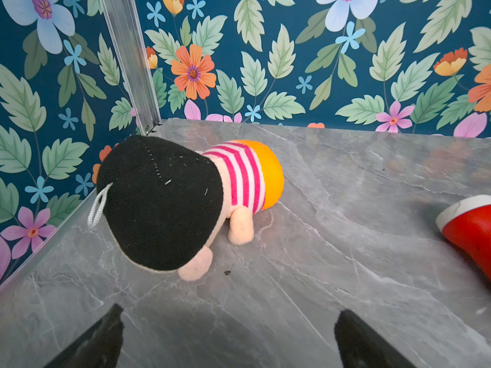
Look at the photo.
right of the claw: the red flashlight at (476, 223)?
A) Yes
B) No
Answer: A) Yes
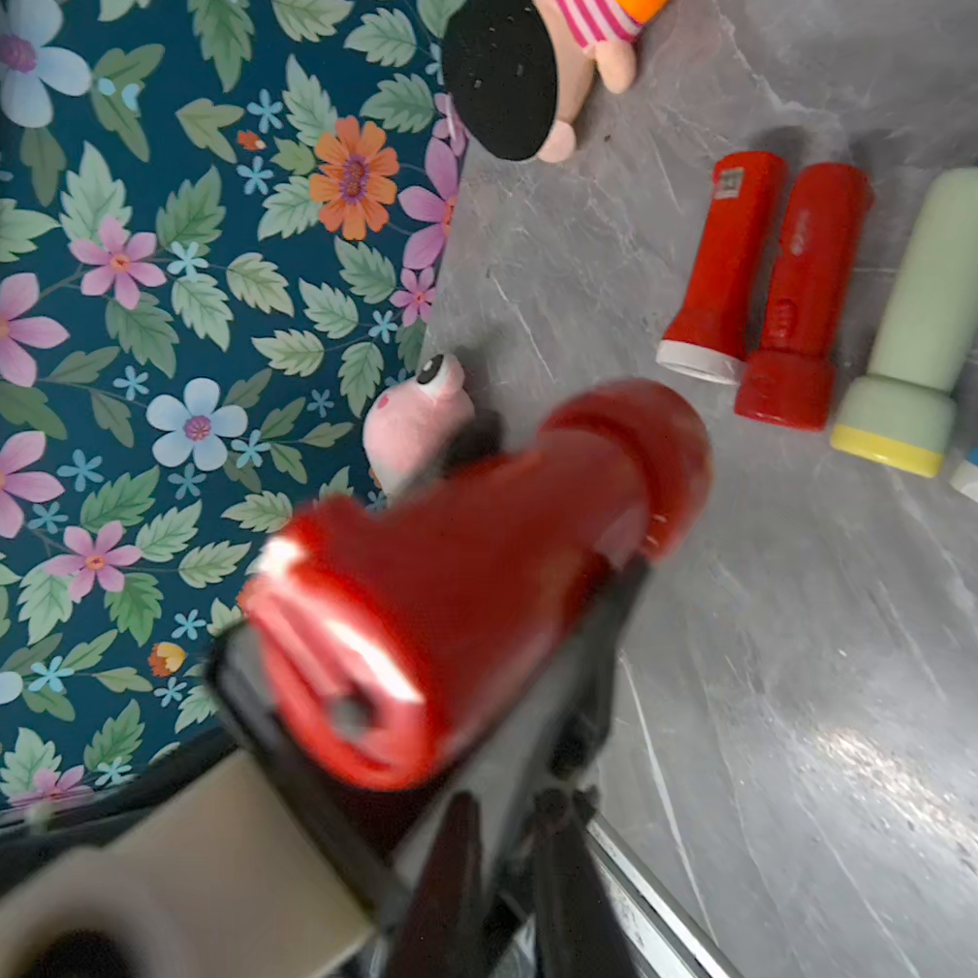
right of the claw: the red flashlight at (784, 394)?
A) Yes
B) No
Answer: A) Yes
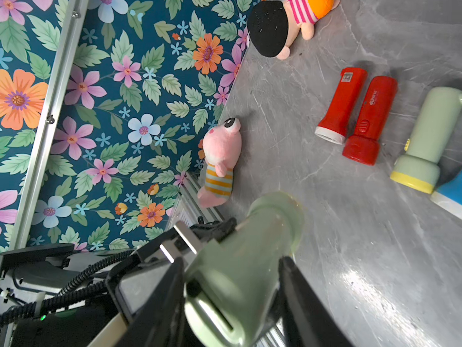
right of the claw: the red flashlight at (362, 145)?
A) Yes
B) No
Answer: A) Yes
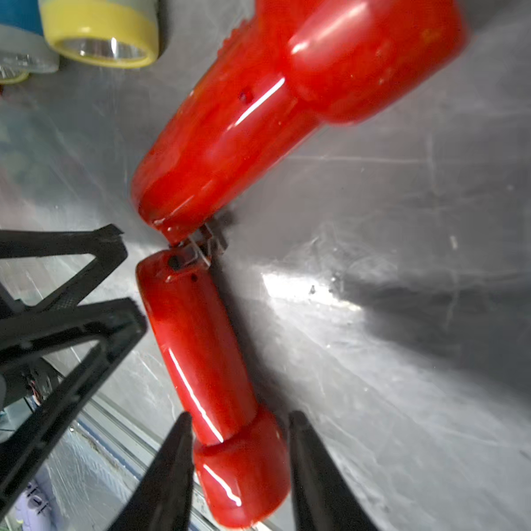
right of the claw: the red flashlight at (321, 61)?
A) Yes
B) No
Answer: A) Yes
